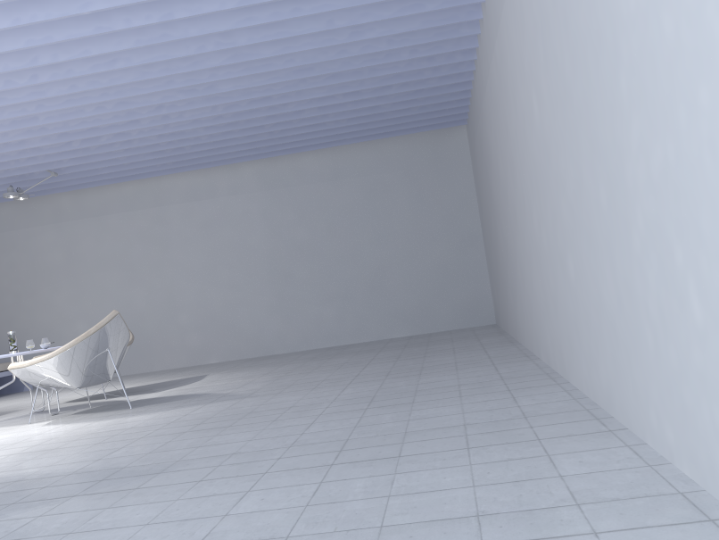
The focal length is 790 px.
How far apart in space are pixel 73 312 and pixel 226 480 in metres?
8.31

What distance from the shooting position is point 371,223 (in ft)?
33.1

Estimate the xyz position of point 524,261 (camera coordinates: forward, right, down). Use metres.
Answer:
(5.38, 1.12, -0.06)

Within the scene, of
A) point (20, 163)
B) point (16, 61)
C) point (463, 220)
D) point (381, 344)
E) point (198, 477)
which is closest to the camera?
point (198, 477)

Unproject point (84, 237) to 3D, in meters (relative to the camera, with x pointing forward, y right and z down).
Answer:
(10.51, -3.67, -0.43)

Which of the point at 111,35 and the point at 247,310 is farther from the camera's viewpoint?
the point at 247,310

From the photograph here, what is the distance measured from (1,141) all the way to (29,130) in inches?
11.4

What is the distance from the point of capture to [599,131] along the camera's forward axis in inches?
99.4

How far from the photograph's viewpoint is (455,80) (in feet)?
24.5

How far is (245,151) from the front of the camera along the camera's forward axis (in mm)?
9477

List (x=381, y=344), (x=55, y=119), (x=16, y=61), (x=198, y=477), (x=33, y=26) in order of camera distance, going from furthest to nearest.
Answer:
(x=381, y=344) → (x=55, y=119) → (x=16, y=61) → (x=33, y=26) → (x=198, y=477)

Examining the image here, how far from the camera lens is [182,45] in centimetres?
559

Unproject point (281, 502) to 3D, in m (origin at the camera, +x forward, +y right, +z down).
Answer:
(2.46, -0.24, 0.72)

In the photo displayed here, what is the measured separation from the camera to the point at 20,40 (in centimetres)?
498

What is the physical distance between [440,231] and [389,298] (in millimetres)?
1064

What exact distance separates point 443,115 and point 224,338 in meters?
4.02

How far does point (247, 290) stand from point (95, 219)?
7.46 feet

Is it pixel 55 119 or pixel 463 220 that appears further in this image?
pixel 463 220

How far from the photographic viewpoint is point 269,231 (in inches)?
403

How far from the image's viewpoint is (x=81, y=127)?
713cm

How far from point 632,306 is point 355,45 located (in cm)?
425

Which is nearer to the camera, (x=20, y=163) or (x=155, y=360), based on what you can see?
(x=20, y=163)

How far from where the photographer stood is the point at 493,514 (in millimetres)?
2016
